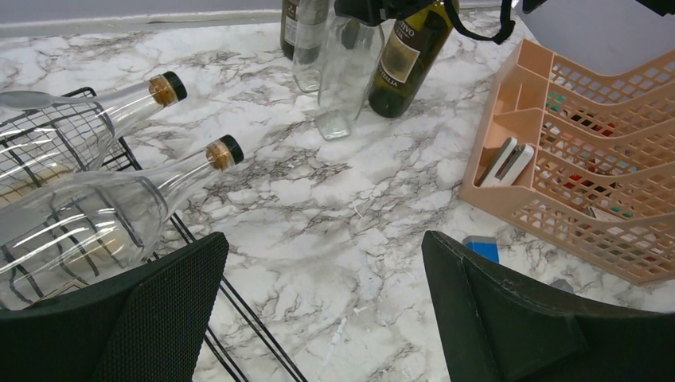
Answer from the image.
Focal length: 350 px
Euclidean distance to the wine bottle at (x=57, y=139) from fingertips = 13 inches
